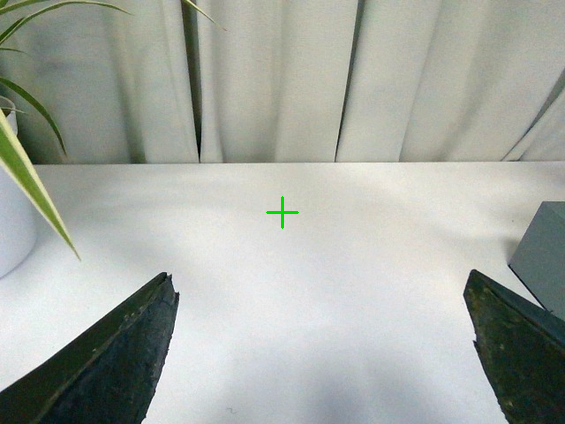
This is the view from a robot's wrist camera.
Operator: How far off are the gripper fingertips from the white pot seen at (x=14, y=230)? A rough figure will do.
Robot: 34 cm
